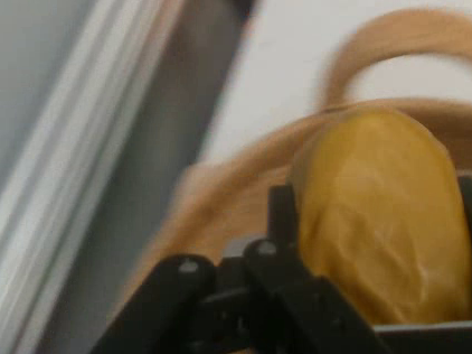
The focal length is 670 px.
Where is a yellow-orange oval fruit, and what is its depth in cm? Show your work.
Position in the image: (379, 205)
Opposite edges: (299, 230), (462, 208)
Size in pixels = √((462 - 299)² + (230 - 208)²) = 164 px
Real size ≈ 3.8 cm
Depth = focal length × real size / size in pixels = 670 × 3.8 / 164 = 15.5 cm
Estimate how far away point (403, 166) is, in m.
0.164
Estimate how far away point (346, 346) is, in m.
0.099
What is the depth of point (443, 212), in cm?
15.6
